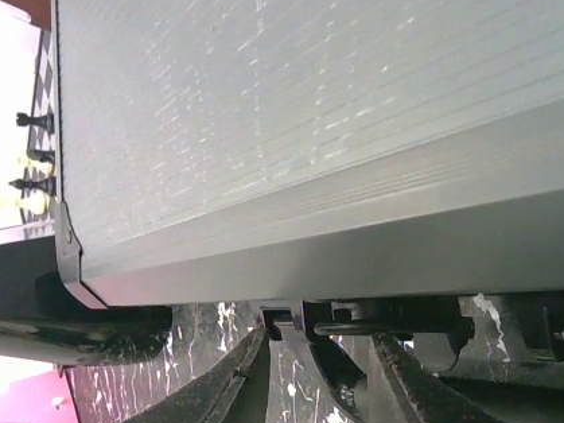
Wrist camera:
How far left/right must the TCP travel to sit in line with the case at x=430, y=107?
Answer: Right: 1.7 cm.
